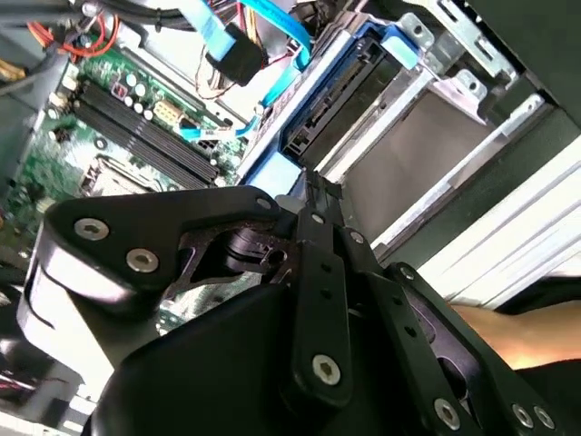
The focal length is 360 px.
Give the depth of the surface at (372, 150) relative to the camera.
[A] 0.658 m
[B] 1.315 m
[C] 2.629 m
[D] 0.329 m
[D] 0.329 m
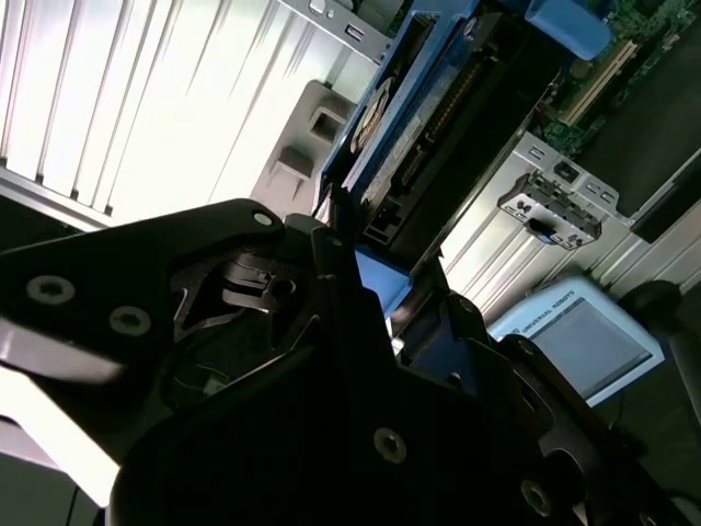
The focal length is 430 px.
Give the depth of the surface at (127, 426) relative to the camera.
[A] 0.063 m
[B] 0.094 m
[A] 0.063 m
